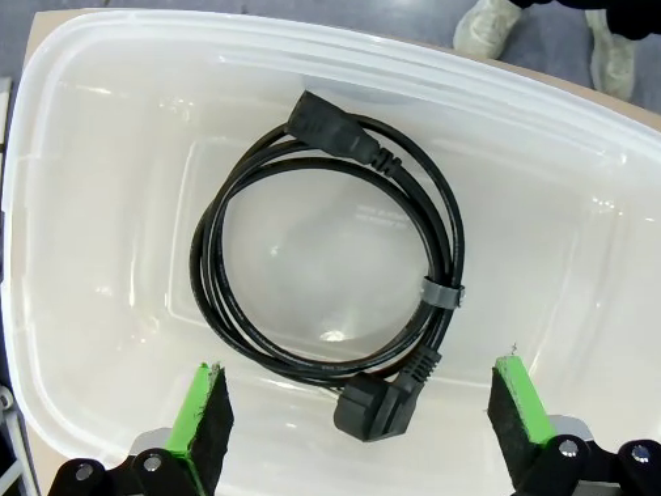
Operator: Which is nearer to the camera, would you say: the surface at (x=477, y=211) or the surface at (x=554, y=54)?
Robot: The surface at (x=477, y=211).
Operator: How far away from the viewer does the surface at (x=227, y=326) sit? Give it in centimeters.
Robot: About 26.7 centimeters.
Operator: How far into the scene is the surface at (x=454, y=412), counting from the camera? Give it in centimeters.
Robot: About 30.5 centimeters.
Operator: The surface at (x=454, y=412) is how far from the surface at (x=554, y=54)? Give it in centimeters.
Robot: About 104.1 centimeters.
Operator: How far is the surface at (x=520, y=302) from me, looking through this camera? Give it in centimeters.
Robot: About 27.4 centimeters.
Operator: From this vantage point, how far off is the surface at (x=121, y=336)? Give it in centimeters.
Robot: About 28.1 centimeters.
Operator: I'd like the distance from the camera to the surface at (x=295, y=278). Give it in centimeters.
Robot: About 28.1 centimeters.
